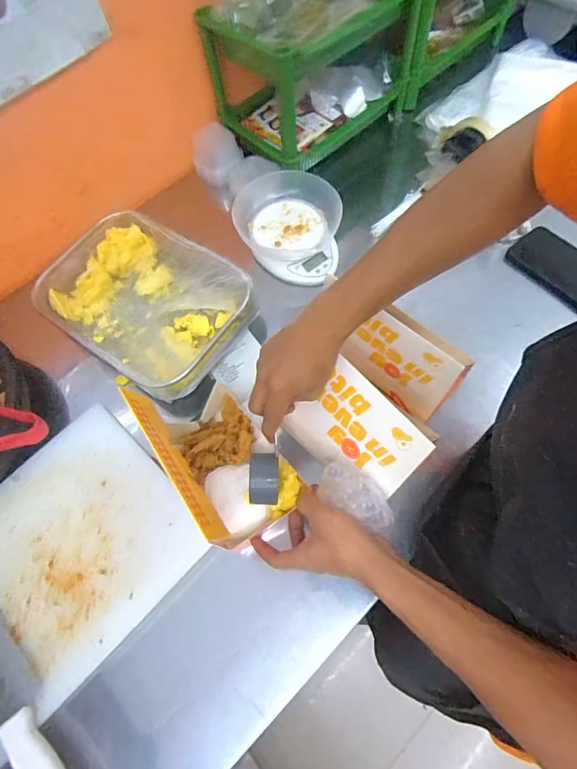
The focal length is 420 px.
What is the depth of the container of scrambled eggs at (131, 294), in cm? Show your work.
Endpoints: (76, 241), (222, 358)
Actual size ≈ 27.3 cm
Size in pixels = √((222 - 76)² + (358 - 241)²) = 187 px
Distance from the camera = focal length × actual size / size in pixels = 420 × 27.3 / 187 = 61.3 cm
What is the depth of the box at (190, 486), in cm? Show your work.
Endpoints: (133, 391), (221, 548)
Actual size ≈ 19.8 cm
Size in pixels = √((221 - 133)² + (548 - 391)²) = 180 px
Distance from the camera = focal length × actual size / size in pixels = 420 × 19.8 / 180 = 46.2 cm
